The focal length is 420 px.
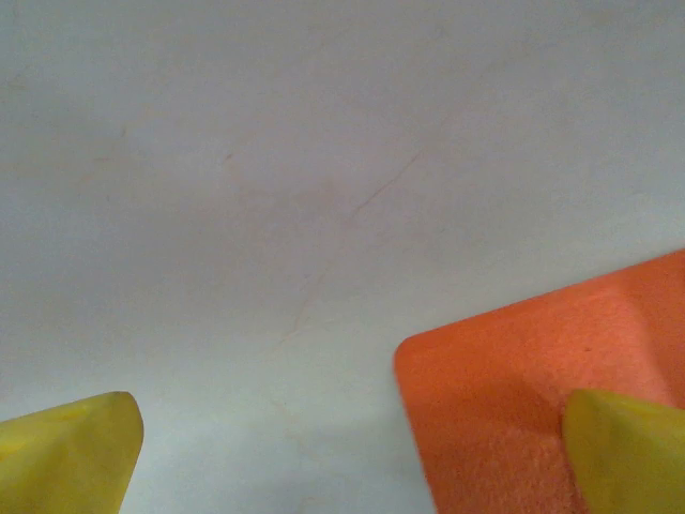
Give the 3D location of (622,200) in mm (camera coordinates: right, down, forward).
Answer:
(70, -14, 104)

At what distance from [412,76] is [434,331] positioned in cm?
7.2

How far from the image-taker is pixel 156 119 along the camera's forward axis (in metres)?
0.142

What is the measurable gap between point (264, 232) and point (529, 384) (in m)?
0.088

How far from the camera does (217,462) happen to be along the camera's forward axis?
5.68 inches

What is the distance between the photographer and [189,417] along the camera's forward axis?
0.146m

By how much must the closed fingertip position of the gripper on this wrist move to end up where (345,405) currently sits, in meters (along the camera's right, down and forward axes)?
(-0.001, 0.011, 0.036)

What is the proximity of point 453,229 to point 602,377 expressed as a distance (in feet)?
0.173

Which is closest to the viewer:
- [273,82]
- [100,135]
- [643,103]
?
[643,103]

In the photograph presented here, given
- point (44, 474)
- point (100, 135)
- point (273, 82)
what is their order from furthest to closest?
point (100, 135) → point (273, 82) → point (44, 474)

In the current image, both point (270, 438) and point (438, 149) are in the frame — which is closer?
point (438, 149)

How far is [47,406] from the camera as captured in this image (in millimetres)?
166

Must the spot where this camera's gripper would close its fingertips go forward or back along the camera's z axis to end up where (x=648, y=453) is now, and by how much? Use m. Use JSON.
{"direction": "back", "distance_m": 0.026}

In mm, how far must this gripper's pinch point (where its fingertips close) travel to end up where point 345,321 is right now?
37

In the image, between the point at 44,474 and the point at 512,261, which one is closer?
the point at 44,474

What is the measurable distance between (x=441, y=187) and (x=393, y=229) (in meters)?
0.018

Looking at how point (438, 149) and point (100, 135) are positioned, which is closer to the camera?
point (438, 149)

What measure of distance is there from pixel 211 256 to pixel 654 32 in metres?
0.136

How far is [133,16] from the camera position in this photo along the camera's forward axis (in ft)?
0.466

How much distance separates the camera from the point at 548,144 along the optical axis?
0.108 metres

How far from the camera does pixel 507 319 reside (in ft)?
0.369

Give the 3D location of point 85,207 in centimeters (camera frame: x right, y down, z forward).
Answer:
(-9.5, -1.8, 15.4)

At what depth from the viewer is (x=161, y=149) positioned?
14.2cm

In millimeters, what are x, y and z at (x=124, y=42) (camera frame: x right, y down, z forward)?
(-75, -74, 144)

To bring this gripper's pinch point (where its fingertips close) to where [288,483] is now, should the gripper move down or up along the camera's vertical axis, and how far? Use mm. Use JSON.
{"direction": "down", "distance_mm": 39}

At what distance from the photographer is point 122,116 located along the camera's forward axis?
0.146 metres
